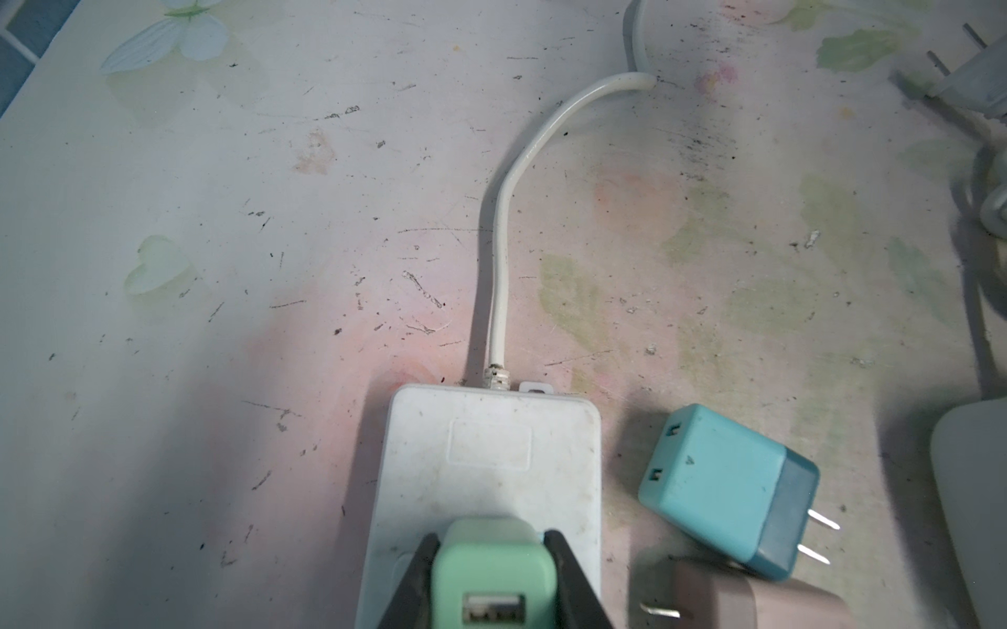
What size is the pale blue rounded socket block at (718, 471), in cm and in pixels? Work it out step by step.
Actual span ≈ 4.1 cm
Endpoints: (688, 533), (741, 425)
Span in the image = sqrt((741 - 688)^2 + (533 - 425)^2) = 120 px
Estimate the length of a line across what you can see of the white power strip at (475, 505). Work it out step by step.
Actual span ≈ 7.6 cm
Endpoints: (374, 507), (600, 504)
Span in the image = sqrt((600 - 374)^2 + (507 - 504)^2) = 226 px
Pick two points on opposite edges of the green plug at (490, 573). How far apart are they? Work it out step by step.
Actual span ≈ 2.6 cm
Endpoints: (431, 573), (556, 573)
Span in the image = 556 - 431 = 125 px
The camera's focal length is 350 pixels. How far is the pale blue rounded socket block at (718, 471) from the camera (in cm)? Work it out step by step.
Distance = focal length * actual span / span in the image = 350 * 4.1 / 120 = 12.0 cm
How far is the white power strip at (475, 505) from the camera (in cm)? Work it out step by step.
Distance = focal length * actual span / span in the image = 350 * 7.6 / 226 = 11.8 cm
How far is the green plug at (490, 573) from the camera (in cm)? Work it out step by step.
Distance = focal length * actual span / span in the image = 350 * 2.6 / 125 = 7.3 cm
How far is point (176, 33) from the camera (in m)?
0.242
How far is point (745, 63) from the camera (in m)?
0.208
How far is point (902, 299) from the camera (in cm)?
16.4
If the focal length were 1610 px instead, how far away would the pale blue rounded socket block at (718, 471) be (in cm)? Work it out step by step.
Distance = focal length * actual span / span in the image = 1610 * 4.1 / 120 = 55.0 cm
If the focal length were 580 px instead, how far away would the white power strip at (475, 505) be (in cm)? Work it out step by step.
Distance = focal length * actual span / span in the image = 580 * 7.6 / 226 = 19.5 cm
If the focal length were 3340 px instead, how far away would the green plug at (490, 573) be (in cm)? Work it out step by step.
Distance = focal length * actual span / span in the image = 3340 * 2.6 / 125 = 69.5 cm
